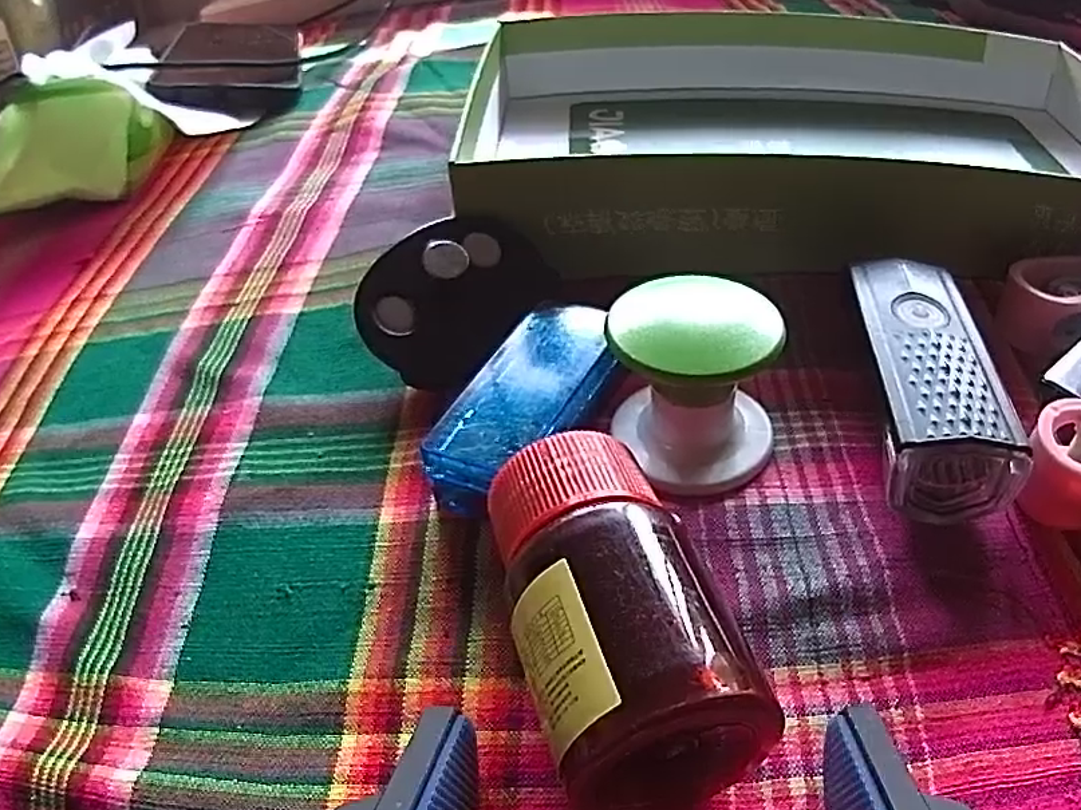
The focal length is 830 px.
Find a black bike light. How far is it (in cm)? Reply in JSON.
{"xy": [938, 390], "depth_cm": 14.9}
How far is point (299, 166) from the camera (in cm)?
27.5
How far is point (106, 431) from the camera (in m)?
0.18
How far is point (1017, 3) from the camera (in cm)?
39.9
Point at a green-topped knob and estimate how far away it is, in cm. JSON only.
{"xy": [695, 383], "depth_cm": 14.2}
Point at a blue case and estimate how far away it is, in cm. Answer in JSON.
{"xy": [516, 405], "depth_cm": 15.7}
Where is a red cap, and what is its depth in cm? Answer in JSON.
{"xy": [568, 482], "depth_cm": 12.7}
